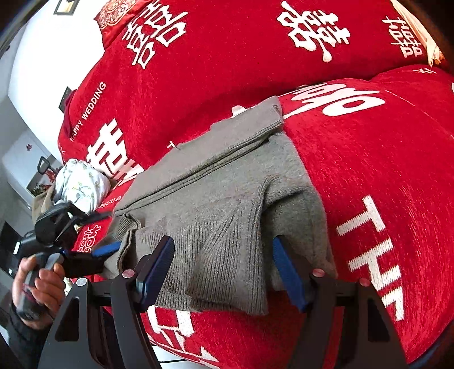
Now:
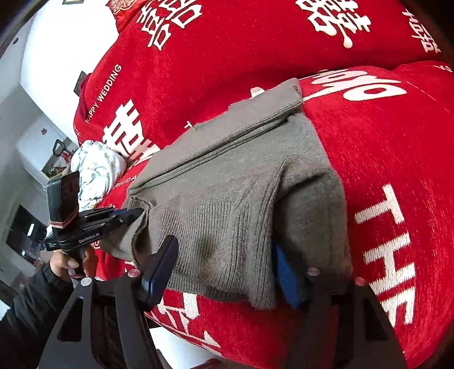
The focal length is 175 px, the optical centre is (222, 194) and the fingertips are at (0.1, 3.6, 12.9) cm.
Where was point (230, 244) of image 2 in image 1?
[218, 260]
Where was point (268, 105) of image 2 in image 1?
[249, 125]
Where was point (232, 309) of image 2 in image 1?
[225, 324]
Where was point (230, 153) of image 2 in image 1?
[214, 174]
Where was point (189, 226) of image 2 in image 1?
[177, 246]
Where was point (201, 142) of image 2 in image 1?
[185, 163]
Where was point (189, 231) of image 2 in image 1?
[178, 251]
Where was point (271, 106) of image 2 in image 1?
[252, 126]
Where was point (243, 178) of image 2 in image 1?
[227, 198]
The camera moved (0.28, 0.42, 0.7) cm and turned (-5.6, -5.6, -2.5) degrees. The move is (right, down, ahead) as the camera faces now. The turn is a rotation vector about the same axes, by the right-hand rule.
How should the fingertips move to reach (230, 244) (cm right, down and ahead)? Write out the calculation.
Match in image 1: (218, 260)
Lens distortion: small
Corrected for the turn = (218, 260) rotated by (5.6, 5.6, 2.5) degrees = (233, 241)
Shift in x = 233 - 230 = 3 px, too small to triangulate
Estimated depth: about 11.0 cm
Right of the camera: about 0.5 cm
Down from the camera: about 3.3 cm
Offset = (right, down, depth) - fingertips = (0.5, 3.3, 11.0) - (0.1, 3.6, 12.9) = (0.4, -0.3, -1.9) cm
Would closing now pinch that exact spot? yes
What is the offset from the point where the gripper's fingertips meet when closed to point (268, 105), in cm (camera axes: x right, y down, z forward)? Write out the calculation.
Match in image 1: (249, 125)
Lens distortion: too large to triangulate
Estimated depth: about 21.5 cm
Right of the camera: about 6.4 cm
Down from the camera: about -12.3 cm
Offset = (right, down, depth) - fingertips = (6.4, -12.3, 21.5) - (0.1, 3.6, 12.9) = (6.3, -15.9, 8.6) cm
Would closing now pinch that exact spot? no
